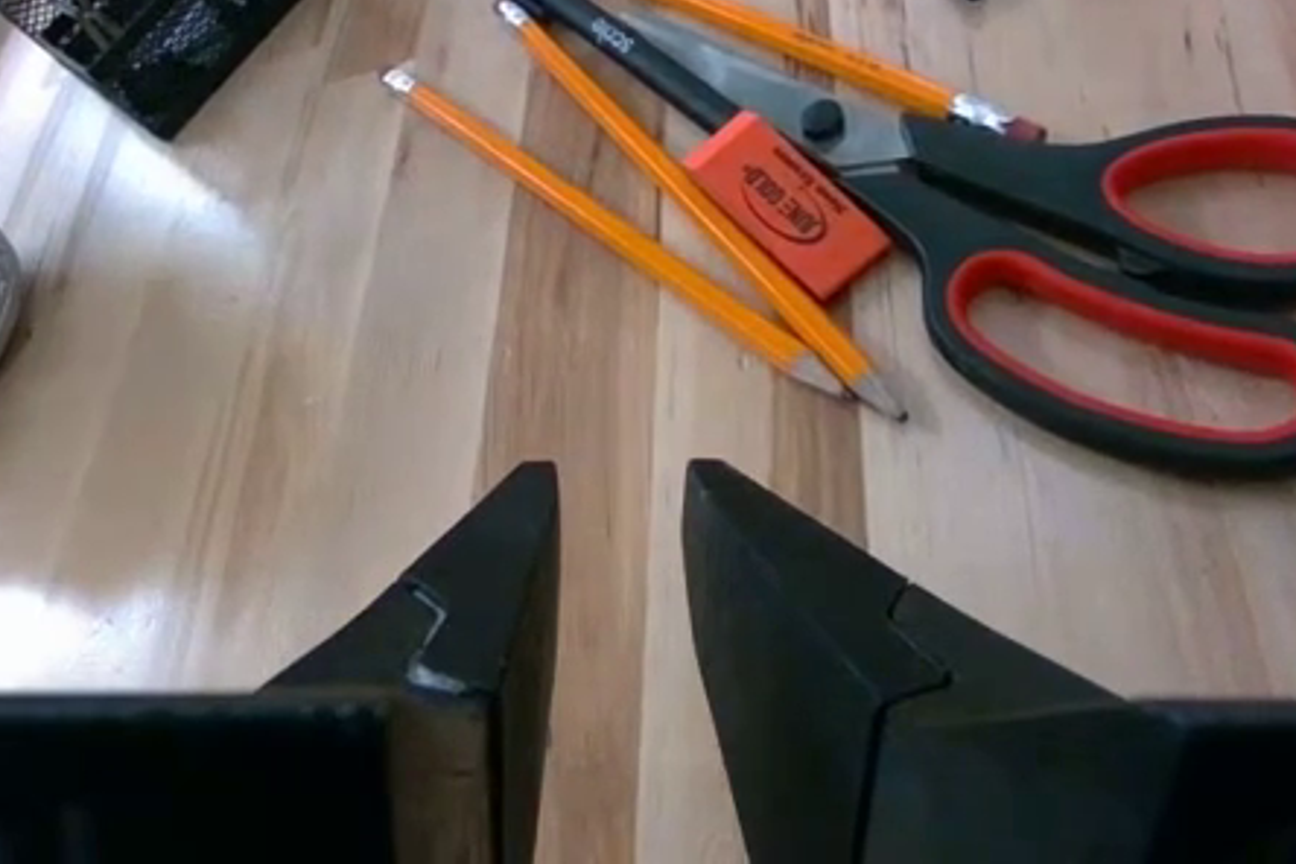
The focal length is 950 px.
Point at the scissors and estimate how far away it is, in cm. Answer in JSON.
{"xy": [958, 182], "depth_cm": 19.8}
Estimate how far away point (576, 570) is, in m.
0.204
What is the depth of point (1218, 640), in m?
0.151
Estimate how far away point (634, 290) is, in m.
0.232
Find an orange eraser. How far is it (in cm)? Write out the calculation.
Location: (763, 182)
Endpoints: (716, 134), (856, 274)
Size in pixels = √((856 - 716)² + (274 - 134)²) = 198 px
Actual size ≈ 4.7 cm
Depth = focal length · actual size / size in pixels = 950 · 4.7 / 198 = 22.6 cm
